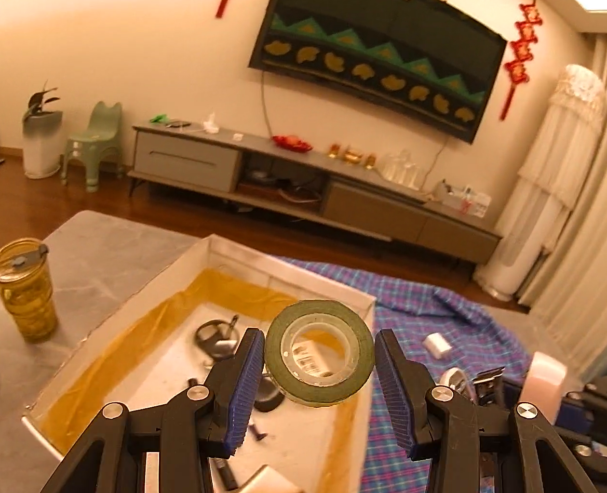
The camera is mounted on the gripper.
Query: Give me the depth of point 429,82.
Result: About 140.7 cm.
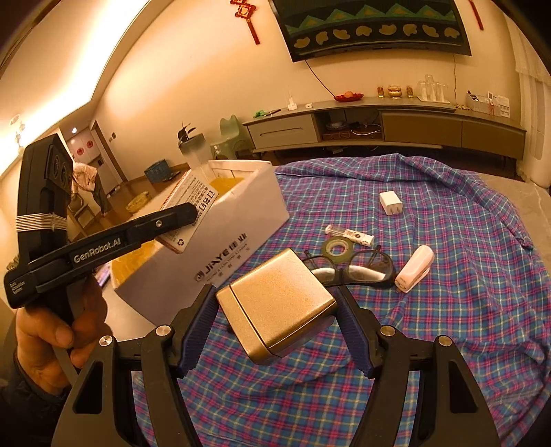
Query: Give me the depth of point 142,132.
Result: About 277.8 cm.
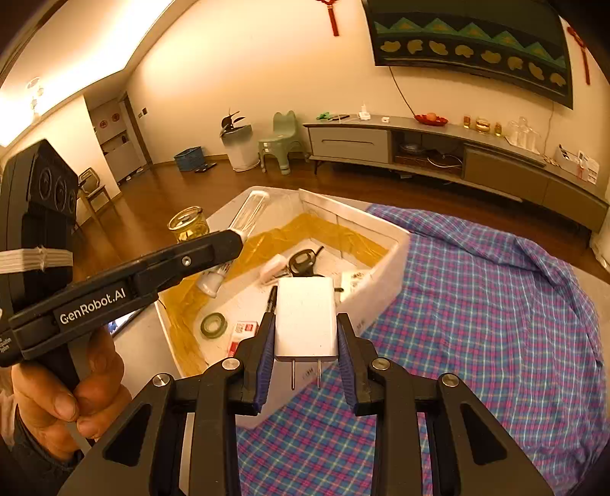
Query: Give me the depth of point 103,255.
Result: About 173.3 cm.
